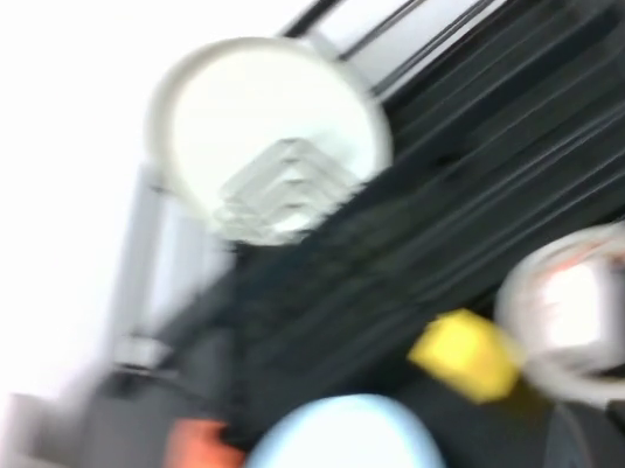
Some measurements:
[INFO] the surface at (x=484, y=419) compared to the surface at (x=71, y=58), nearer: surface at (x=484, y=419)
[INFO] the surface at (x=71, y=58) to the surface at (x=484, y=419) straight line (cm): 49.8
[INFO] sensor-to-surface at (x=502, y=455) distance (cm): 40.1
[INFO] distance from camera to the surface at (x=215, y=279) (cm): 77.7
[INFO] foreground pick, the surface at (x=49, y=72) vs the surface at (x=478, y=428): surface at (x=478, y=428)
[INFO] the surface at (x=49, y=72) to the surface at (x=478, y=428) straight line (cm): 51.3
[INFO] sensor-to-surface at (x=589, y=445) distance (cm): 9.7
[INFO] est. distance the surface at (x=502, y=455) to the surface at (x=589, y=445) (cm): 32.8
